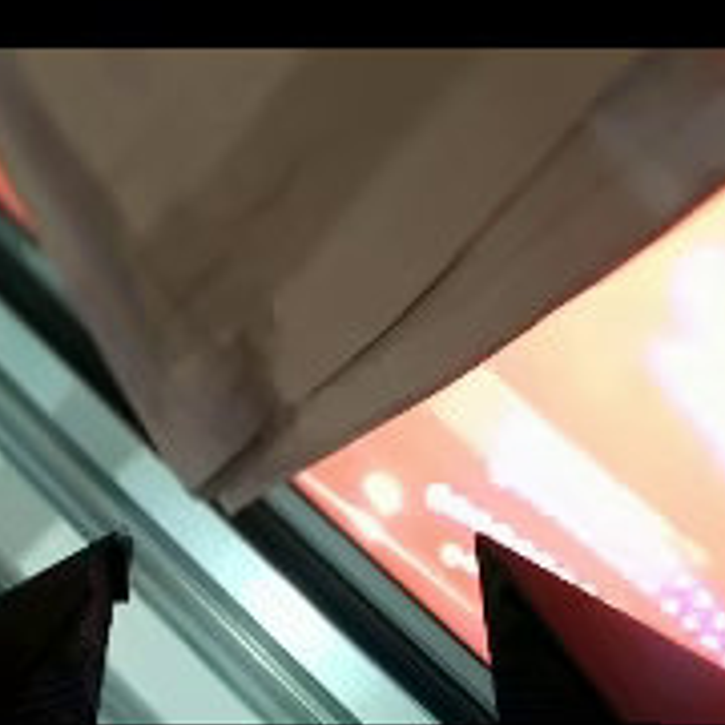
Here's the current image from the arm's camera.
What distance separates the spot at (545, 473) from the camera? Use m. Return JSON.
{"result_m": 0.325}
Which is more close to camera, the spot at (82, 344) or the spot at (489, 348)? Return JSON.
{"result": "spot at (489, 348)"}
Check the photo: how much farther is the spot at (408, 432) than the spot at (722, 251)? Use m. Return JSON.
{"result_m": 0.056}
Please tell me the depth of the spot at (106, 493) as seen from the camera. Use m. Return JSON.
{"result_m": 0.405}
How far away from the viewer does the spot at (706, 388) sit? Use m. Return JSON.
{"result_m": 0.297}
